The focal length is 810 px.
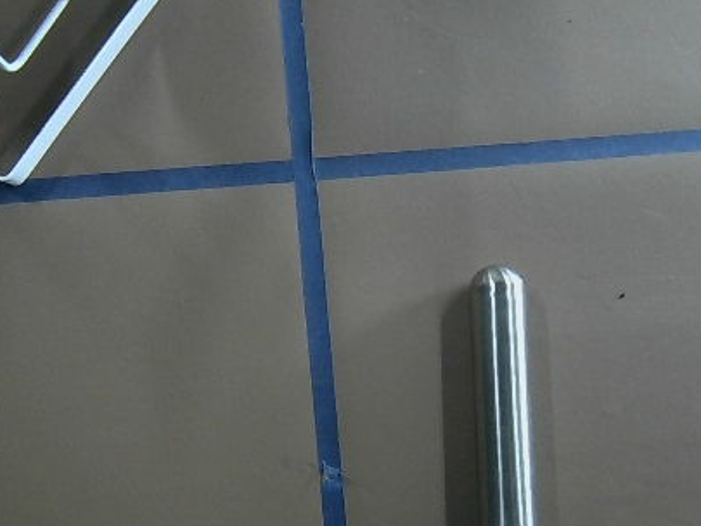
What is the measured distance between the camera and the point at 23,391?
1.125ft

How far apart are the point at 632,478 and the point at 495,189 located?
0.469 feet

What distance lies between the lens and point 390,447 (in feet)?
1.143

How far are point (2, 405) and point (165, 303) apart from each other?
0.266ft

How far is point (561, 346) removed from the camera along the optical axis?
0.355 metres

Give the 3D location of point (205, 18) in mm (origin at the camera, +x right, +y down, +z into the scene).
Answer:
(-63, -106, 357)

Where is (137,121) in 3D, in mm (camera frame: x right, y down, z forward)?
(-91, -60, 353)

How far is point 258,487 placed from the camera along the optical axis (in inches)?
13.58

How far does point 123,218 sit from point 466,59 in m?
0.165

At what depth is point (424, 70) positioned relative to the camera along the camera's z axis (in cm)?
36.0

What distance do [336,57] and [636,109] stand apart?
0.135 m

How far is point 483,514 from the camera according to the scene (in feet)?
1.109

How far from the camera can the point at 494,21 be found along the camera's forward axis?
363 millimetres

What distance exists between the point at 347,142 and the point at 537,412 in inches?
5.74

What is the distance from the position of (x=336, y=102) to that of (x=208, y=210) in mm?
73

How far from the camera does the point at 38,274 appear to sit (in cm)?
34.7

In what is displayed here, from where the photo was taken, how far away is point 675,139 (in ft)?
1.193

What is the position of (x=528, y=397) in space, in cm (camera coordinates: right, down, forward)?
(7.7, 5.8, 34.4)
